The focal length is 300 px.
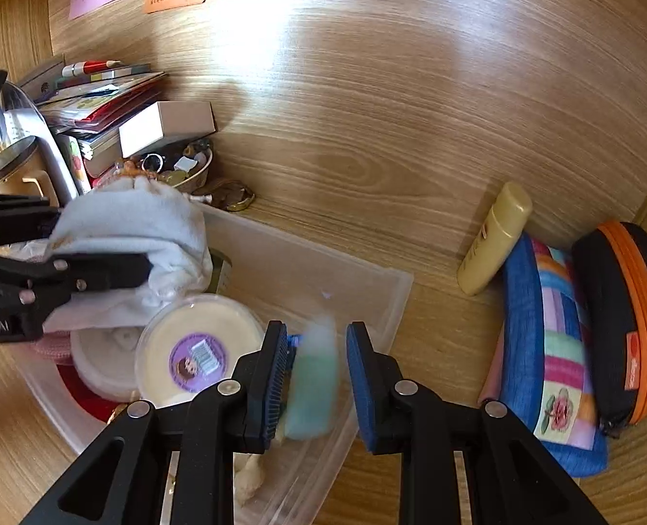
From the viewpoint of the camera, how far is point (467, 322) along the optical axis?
9.08 inches

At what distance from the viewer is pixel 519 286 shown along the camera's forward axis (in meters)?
0.19

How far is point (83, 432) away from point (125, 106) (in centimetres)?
28.4

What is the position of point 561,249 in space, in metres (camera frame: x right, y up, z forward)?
(0.237, 0.012, 0.227)

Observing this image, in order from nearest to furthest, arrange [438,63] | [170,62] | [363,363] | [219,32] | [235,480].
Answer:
[363,363] → [235,480] → [438,63] → [219,32] → [170,62]

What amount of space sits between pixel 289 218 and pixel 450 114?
7.18 inches

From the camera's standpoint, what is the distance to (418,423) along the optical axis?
0.06m

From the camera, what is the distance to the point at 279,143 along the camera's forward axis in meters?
0.27

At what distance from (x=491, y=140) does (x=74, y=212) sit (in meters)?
0.28

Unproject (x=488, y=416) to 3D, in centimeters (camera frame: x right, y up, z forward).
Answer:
(4.4, -4.1, 6.4)

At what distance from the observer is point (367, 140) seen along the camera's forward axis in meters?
0.24

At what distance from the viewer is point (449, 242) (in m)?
0.28

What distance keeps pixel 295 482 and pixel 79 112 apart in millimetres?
339

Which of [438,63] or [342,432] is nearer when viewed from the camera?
[342,432]

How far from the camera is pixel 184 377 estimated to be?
0.12m

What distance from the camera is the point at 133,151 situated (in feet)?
0.76

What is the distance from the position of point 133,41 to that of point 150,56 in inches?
1.50

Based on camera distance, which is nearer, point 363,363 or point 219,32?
point 363,363

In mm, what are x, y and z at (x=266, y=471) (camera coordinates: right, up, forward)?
(-33, -126, 145)

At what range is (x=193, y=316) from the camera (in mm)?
132

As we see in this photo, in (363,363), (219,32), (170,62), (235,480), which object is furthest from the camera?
(170,62)

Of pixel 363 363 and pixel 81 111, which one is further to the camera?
pixel 81 111

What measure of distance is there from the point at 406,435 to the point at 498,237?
0.18 m
